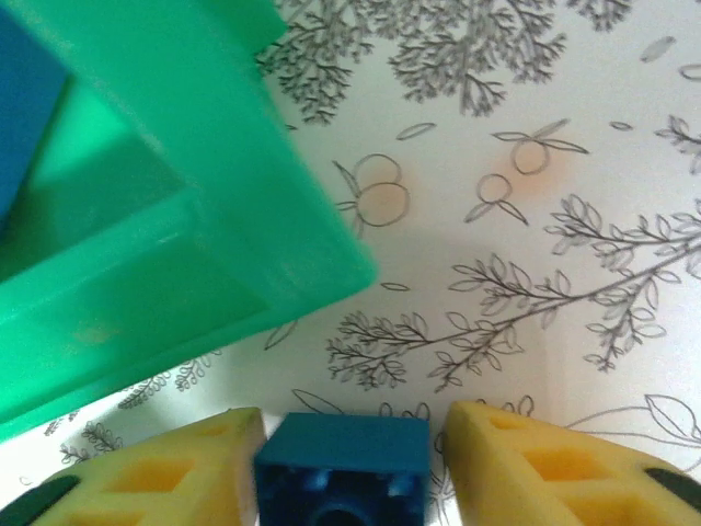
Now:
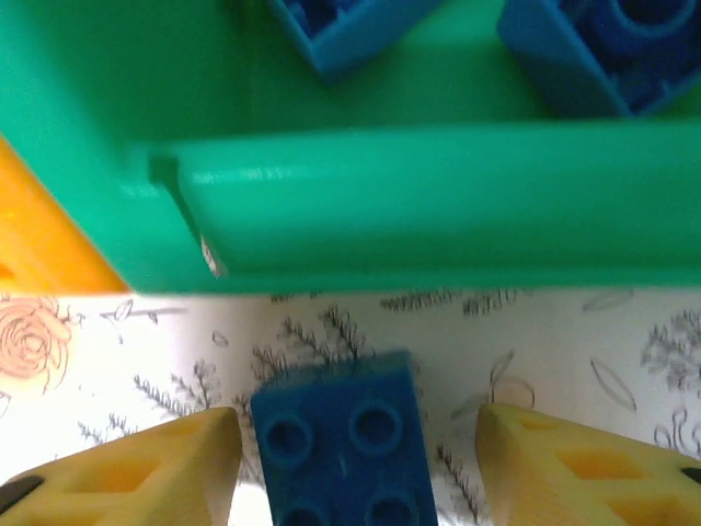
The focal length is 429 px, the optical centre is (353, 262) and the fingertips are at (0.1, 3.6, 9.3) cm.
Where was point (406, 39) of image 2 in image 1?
[32, 186]
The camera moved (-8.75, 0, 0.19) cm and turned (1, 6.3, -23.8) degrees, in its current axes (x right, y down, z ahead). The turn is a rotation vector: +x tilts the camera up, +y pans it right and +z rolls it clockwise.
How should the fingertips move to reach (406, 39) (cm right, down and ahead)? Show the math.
Match in image 1: (32, 186)
Lens distortion: small
Corrected for the turn = (32, 186) rotated by (-1, -6.3, 23.8) degrees = (19, 44)
Shift in x = 19 - 406 = -387 px
Pixels from centre = 19 - 353 = -334 px
Depth = (focal length × move right - pixels from centre × move ahead) / shift = (429 × (-8.75) - (-334) × 0.19) / (-387) = (-3753.75 - (-63.46)) / (-387) = -3690.29 / (-387) = 9.5 cm
Right of the camera = (x - centre x) × depth / focal length = (406 - 353) × 9.5 / 429 = 1.2 cm
Down from the camera = (y - centre y) × depth / focal length = (39 - 262) × 9.5 / 429 = -4.9 cm
Offset = (right, down, depth) - fingertips = (1.2, -4.9, 9.5) - (0.1, 3.6, 9.3) = (1.1, -8.5, 0.2) cm
Between the fingers? no
